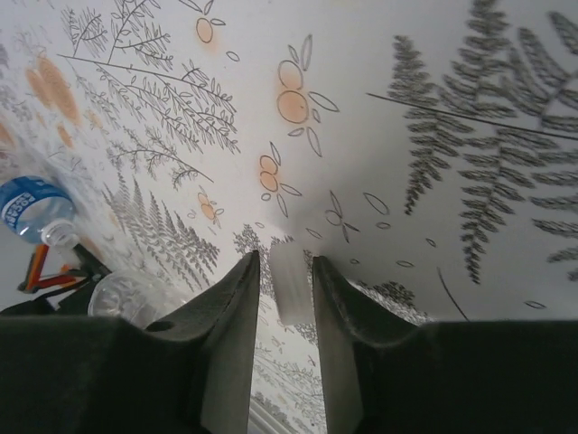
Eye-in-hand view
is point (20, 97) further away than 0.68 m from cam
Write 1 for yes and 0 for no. 0
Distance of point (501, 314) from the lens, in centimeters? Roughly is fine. The camera is 10 cm from point (501, 314).
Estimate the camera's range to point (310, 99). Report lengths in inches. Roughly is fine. Point (310, 99) sits about 4 in away.
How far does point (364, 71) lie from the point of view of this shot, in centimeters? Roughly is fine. I'd estimate 9 cm.
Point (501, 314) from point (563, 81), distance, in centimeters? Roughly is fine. Roughly 7 cm in a straight line.
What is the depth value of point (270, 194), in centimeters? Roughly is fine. About 15 cm.
